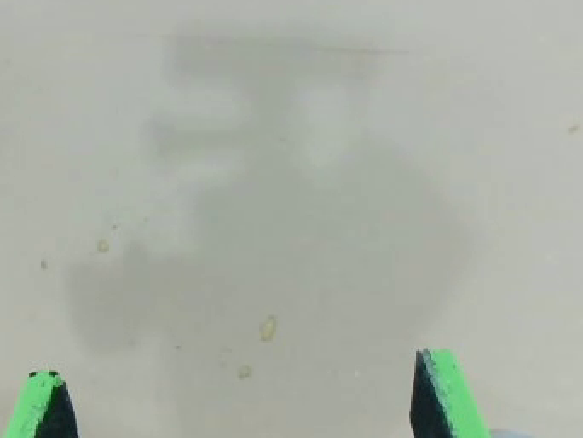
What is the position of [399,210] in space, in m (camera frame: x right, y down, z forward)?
(0.046, -0.004, 0.262)

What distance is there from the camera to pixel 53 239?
9.57 inches

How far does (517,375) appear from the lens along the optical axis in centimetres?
28.9

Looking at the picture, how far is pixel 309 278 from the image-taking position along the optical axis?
0.263 meters

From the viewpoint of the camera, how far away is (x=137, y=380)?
26.0cm

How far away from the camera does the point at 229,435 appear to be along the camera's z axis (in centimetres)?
27.2

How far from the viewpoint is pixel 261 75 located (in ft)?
0.798

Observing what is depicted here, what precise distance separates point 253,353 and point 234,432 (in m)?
0.041

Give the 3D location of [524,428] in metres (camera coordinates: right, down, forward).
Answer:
(0.124, 0.108, 0.297)

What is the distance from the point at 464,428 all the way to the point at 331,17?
181mm

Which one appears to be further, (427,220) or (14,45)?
(427,220)

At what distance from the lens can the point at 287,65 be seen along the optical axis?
244mm

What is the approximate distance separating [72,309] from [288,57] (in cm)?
13.9

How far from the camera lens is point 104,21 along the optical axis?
23.0cm

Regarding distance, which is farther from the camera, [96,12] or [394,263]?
[394,263]

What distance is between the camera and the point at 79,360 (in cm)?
25.5

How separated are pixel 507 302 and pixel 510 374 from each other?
3.9 cm

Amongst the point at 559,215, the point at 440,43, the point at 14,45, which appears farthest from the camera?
the point at 559,215

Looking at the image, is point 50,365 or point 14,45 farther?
point 50,365

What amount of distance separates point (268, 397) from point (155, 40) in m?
0.162

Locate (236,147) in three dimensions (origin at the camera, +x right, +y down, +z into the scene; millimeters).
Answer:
(-22, -29, 247)

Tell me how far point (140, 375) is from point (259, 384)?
0.053 metres

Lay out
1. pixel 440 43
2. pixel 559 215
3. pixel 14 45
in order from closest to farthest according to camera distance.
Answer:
pixel 14 45 < pixel 440 43 < pixel 559 215
